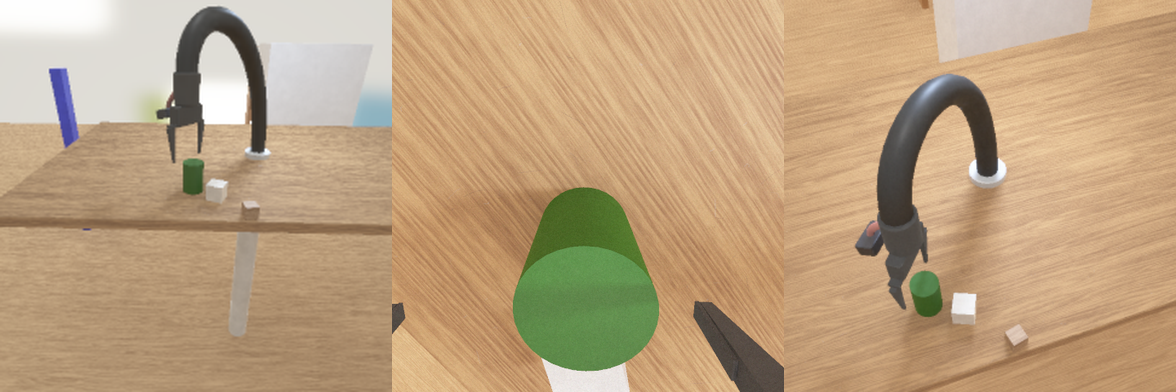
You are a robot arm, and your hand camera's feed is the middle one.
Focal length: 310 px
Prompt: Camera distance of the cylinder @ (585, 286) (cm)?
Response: 12 cm

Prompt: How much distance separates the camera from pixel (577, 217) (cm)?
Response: 14 cm

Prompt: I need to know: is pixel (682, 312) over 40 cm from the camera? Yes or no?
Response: No

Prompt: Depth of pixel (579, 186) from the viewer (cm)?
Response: 19 cm

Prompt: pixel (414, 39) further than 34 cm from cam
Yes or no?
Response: No

